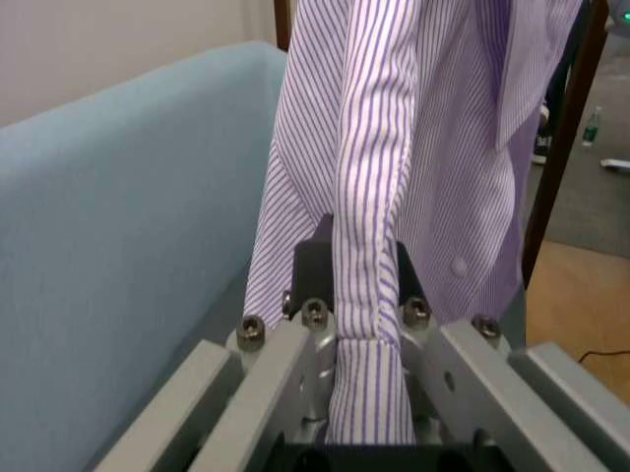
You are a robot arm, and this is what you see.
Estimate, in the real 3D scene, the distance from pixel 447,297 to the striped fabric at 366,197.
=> approx. 12.0 cm
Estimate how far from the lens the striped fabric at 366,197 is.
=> approx. 10.3 cm
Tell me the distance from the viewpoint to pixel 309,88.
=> approx. 14.6 cm
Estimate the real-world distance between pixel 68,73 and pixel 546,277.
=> approx. 160.7 cm
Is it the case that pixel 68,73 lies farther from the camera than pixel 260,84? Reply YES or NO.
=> NO
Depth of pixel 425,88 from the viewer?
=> approx. 15.7 cm
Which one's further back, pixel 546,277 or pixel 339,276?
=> pixel 546,277
